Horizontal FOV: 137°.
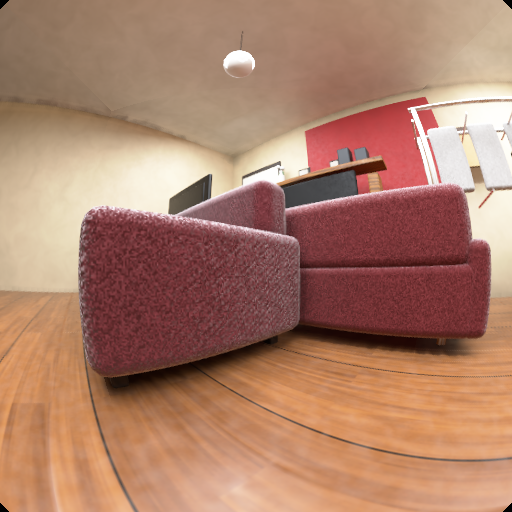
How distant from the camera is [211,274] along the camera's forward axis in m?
0.66

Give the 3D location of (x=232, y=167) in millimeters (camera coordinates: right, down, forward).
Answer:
(-538, -2025, 4600)

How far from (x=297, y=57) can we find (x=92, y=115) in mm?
3314

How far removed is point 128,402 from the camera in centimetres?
43.6

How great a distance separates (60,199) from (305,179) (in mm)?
3433

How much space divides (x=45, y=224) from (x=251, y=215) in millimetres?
3119

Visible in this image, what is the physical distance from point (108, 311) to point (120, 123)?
3906mm

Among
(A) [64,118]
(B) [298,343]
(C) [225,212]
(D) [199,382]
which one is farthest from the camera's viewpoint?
(A) [64,118]

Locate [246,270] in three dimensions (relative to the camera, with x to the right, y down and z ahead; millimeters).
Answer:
(-34, 52, 772)

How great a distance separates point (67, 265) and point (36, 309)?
1.44 metres

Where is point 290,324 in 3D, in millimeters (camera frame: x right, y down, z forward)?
(162, 323, 965)

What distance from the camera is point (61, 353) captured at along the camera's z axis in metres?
0.59

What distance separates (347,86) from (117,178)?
12.402 feet

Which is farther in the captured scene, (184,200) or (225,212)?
(184,200)

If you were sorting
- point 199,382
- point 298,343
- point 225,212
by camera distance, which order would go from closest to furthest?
1. point 199,382
2. point 298,343
3. point 225,212

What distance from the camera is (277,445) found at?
33.8 centimetres

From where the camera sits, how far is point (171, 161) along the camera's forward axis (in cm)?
350.9

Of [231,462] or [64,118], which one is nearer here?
[231,462]

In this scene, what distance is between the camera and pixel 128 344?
0.45m

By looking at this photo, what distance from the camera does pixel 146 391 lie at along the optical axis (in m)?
0.52

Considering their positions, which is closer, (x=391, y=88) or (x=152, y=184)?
(x=391, y=88)

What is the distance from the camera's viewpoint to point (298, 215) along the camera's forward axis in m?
1.14

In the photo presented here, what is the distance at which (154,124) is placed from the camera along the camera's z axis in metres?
3.07
